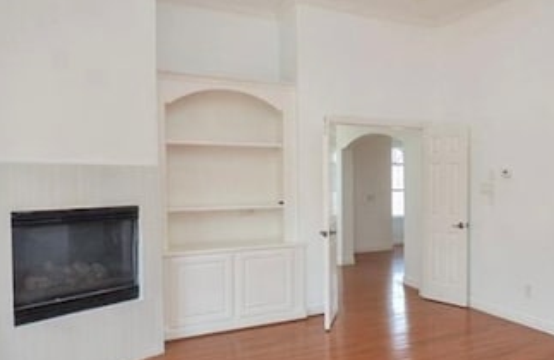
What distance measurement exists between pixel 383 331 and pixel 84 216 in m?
2.81

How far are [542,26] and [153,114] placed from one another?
3.67 m

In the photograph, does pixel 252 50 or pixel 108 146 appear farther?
pixel 252 50

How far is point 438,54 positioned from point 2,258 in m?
4.85

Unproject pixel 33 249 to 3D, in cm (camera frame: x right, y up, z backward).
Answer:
(-170, -51, -412)

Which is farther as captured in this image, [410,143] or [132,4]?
[410,143]

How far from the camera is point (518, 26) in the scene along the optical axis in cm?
496

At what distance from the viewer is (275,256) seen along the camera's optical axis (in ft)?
17.8

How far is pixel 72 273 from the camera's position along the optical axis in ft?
14.1

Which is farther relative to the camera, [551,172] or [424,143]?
[424,143]

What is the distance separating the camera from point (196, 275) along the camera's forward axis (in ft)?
16.8

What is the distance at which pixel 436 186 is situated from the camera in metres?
6.04

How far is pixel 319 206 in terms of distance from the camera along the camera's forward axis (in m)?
5.68

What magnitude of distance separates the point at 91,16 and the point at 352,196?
21.8 ft

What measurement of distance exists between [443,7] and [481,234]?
2575 millimetres

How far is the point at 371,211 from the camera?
1056 centimetres

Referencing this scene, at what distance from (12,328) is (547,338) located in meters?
4.32

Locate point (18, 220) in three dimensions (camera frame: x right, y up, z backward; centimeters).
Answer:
(-175, -29, -401)

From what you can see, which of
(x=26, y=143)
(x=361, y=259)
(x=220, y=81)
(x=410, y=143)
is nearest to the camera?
(x=26, y=143)

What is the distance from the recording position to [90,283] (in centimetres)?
438

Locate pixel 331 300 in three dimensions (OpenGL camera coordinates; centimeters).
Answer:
(58, -125, -527)

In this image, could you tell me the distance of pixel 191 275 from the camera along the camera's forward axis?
509 cm

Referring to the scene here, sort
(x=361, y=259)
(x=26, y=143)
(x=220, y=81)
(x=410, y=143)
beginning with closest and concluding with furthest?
(x=26, y=143)
(x=220, y=81)
(x=410, y=143)
(x=361, y=259)
